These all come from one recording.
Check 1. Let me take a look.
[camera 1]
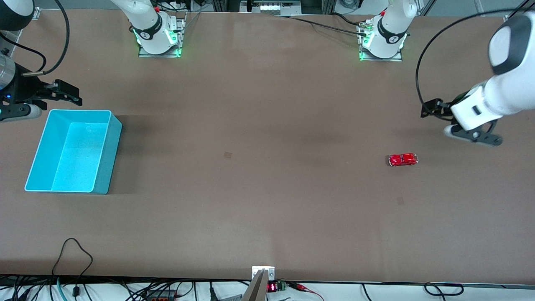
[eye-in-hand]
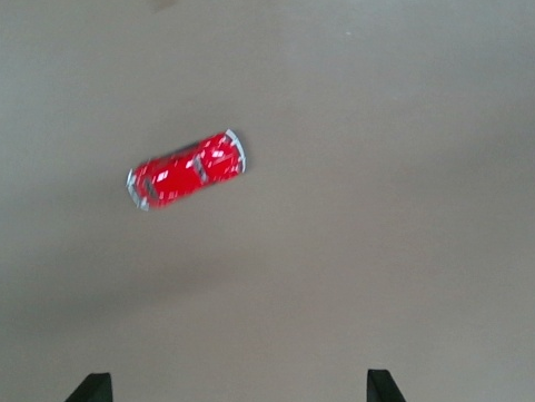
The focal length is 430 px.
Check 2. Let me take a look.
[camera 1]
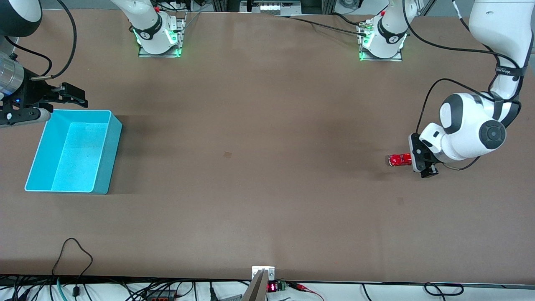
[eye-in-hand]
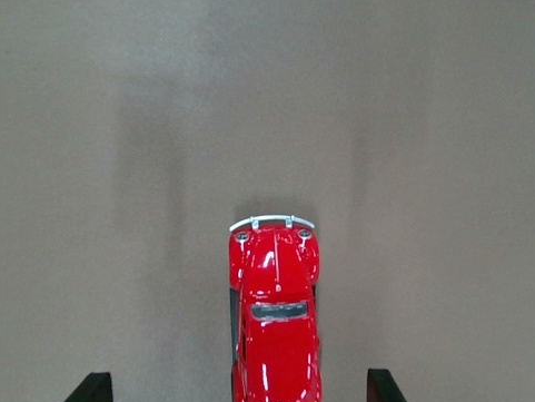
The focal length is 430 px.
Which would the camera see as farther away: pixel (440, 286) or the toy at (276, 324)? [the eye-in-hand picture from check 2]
pixel (440, 286)
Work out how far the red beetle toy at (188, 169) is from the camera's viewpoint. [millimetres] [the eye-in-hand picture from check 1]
418
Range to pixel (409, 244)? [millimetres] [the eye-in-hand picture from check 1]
483
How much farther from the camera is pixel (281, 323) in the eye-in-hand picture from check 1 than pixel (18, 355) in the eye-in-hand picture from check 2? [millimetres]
280
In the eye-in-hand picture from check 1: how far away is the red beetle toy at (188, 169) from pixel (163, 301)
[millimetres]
159
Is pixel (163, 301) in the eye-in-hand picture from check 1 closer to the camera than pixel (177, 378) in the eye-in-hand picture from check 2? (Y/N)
N
